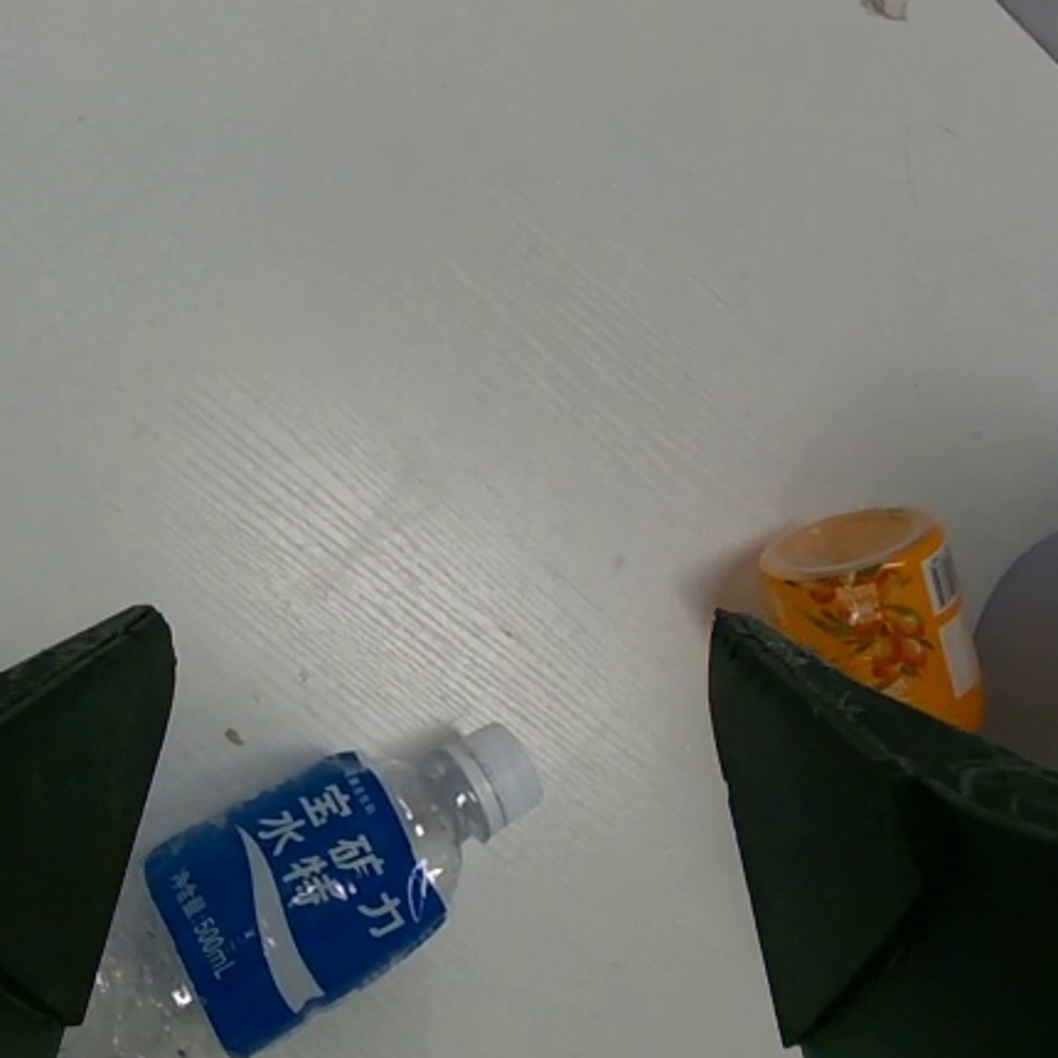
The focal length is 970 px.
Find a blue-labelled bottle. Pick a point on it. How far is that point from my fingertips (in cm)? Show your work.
Where the fingertips would meet: at (436, 632), depth ≈ 14.9 cm
Blue-labelled bottle: at (306, 889), depth ≈ 25.5 cm
Ahead = object depth − fingertip depth = 25.5 − 14.9 = 10.6 cm
Right of the fingertips ≈ -3.8 cm
Down from the fingertips ≈ 8.0 cm
Total distance = √(ahead² + right² + down²) = √(10.6² + (-3.8)² + 8.0²) = 13.8 cm
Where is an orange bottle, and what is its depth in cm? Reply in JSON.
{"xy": [864, 586], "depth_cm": 30.8}
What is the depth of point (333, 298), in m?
0.349
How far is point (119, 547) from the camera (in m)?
0.315
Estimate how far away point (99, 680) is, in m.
0.121
